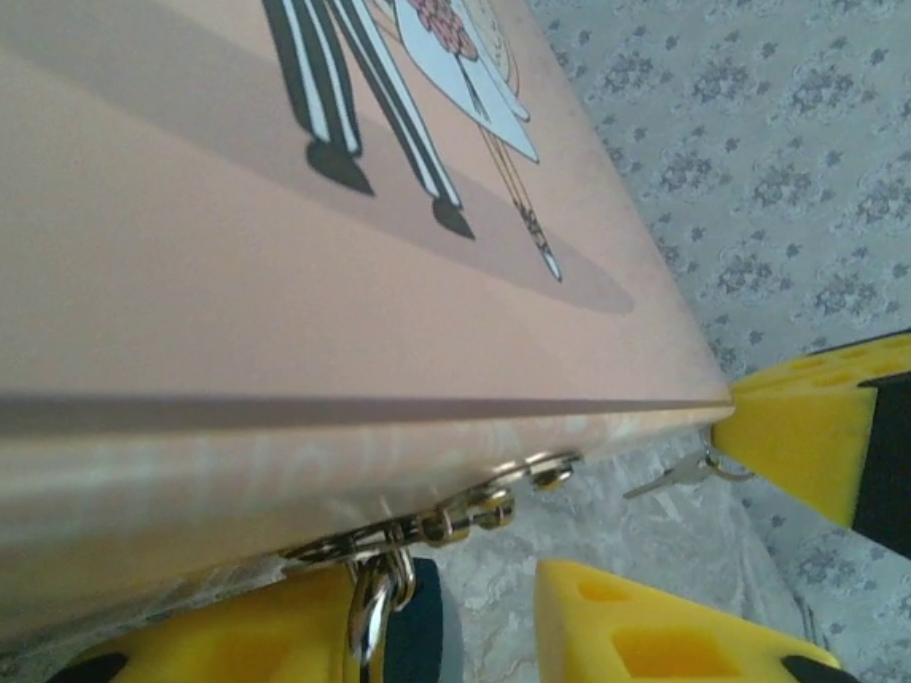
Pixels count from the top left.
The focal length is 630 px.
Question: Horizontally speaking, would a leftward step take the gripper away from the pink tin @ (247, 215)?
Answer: No

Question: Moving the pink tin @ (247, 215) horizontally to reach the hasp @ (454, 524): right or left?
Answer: right

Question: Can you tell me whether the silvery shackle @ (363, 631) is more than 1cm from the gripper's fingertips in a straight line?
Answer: Yes

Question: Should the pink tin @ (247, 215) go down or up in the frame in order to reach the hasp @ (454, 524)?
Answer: down

